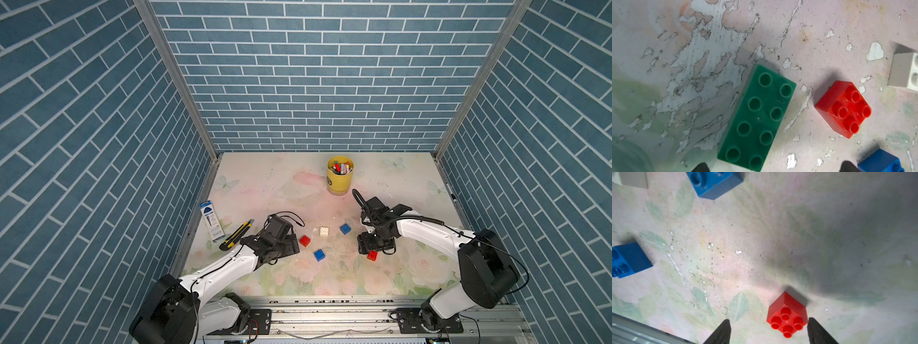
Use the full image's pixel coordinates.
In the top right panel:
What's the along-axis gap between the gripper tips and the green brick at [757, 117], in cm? 2.1 cm or so.
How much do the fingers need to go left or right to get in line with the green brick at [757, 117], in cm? From here, 1.1 cm left.
